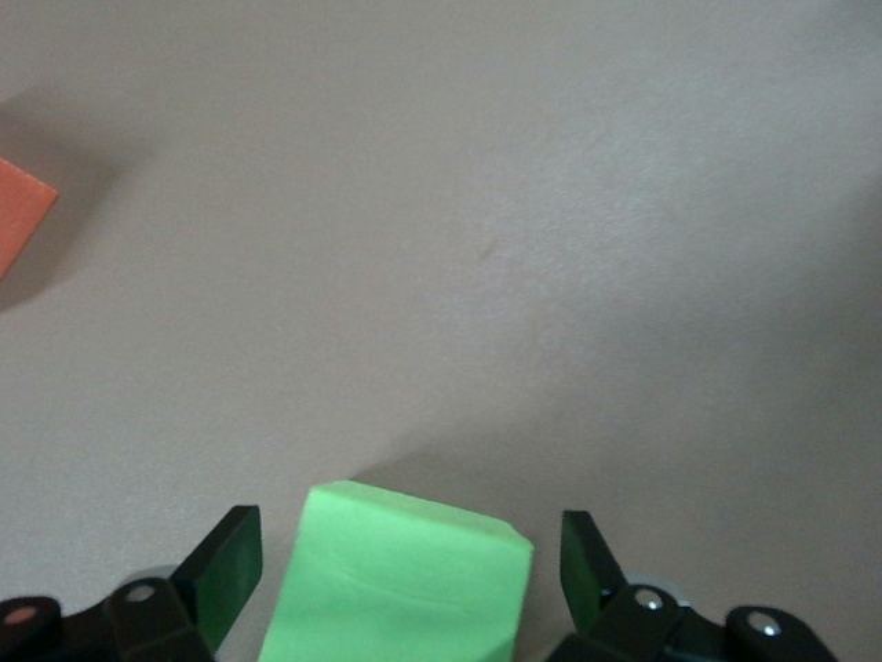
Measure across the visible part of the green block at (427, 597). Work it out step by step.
Physical size ≈ 5.9 cm
Endpoints: (290, 567), (518, 618)
Size in pixels = √((518 − 290)² + (618 − 567)²) = 234 px
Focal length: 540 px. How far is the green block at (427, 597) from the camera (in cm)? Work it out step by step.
Depth = focal length × physical size ÷ size in pixels = 540 × 5.9 ÷ 234 = 13.6 cm
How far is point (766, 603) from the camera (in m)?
0.188
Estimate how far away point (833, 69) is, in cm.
22.5
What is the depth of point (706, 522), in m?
0.193
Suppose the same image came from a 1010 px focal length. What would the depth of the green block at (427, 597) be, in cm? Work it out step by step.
Depth = focal length × physical size ÷ size in pixels = 1010 × 5.9 ÷ 234 = 25.5 cm
